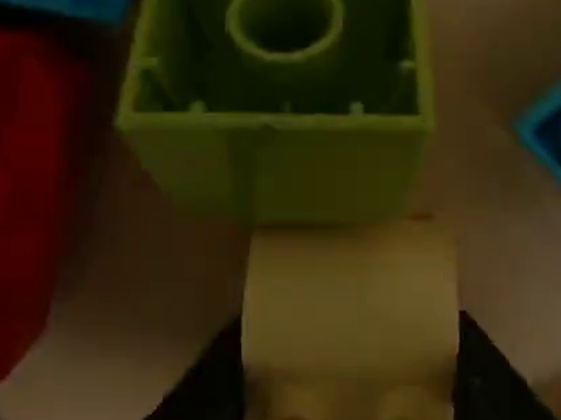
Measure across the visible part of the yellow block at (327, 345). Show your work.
Physical size ≈ 3.0 cm
Edges: (241, 345), (458, 345)
Size in the image = 458 - 241 = 217 px
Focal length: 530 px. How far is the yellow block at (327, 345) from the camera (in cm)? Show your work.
Distance = focal length * physical size / size in the image = 530 * 3.0 / 217 = 7.3 cm
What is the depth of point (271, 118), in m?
0.051
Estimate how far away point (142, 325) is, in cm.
9.5
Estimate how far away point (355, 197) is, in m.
0.065
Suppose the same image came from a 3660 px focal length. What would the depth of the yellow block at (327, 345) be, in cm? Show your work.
Distance = focal length * physical size / size in the image = 3660 * 3.0 / 217 = 50.6 cm
